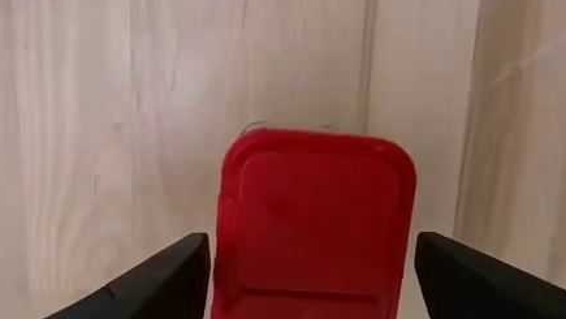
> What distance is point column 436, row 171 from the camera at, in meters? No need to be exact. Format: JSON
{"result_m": 0.19}
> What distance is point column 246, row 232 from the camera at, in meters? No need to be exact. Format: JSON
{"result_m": 0.10}
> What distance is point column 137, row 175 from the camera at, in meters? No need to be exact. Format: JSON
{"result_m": 0.18}
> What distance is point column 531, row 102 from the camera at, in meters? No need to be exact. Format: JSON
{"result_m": 0.19}
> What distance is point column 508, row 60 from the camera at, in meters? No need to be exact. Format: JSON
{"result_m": 0.19}
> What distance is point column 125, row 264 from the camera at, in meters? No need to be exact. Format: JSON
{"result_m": 0.18}
